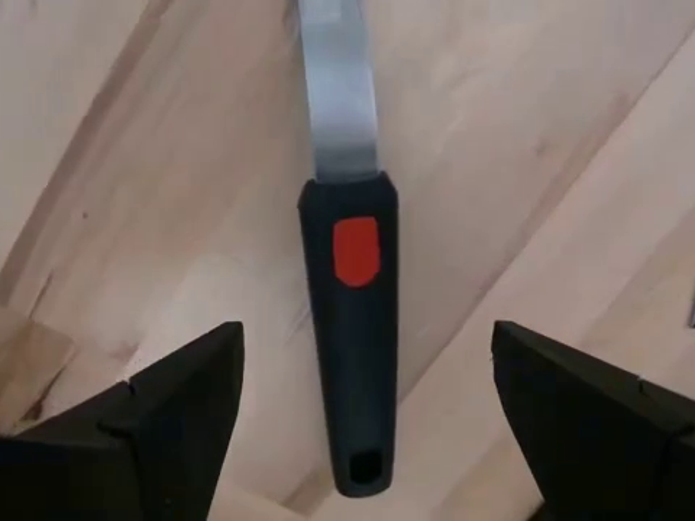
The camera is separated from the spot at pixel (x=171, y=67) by 126 mm.
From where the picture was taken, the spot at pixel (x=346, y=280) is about 126 mm away.
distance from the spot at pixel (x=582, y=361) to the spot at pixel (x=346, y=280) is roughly 62 mm
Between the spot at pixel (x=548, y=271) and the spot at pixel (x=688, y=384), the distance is 94 mm.
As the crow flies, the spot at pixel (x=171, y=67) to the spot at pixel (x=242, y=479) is 142 mm.
